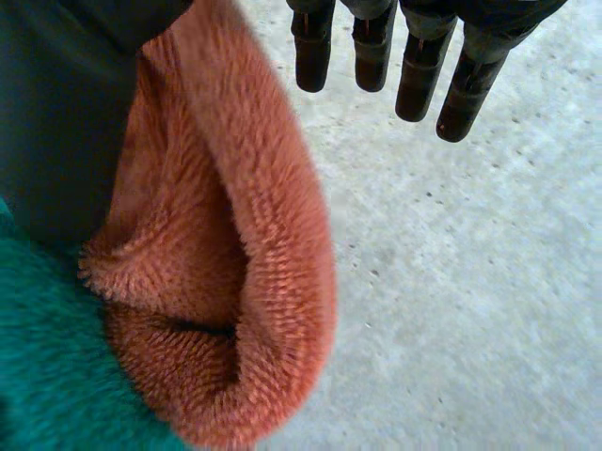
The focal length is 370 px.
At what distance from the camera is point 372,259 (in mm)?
567

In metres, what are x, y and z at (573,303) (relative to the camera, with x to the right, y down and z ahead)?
(0.420, 0.125, 0.559)

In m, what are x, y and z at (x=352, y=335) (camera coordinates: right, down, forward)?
(0.084, 0.176, 0.573)

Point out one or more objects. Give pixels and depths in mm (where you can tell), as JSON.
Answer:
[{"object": "wall", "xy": [470, 283], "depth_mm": 563}, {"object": "dark mass", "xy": [56, 113]}]

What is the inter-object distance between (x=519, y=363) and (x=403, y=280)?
222 mm

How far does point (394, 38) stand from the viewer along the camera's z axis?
555 millimetres

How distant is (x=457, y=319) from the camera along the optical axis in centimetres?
56.6

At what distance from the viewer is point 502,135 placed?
0.553 metres

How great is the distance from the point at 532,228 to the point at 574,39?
285mm

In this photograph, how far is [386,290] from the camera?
56.8cm

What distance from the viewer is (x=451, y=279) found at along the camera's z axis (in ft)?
1.849

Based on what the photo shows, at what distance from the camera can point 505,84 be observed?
549mm

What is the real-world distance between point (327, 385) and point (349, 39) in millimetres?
532

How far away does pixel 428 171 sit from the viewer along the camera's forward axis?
55.9cm

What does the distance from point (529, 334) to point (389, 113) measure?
1.311 feet
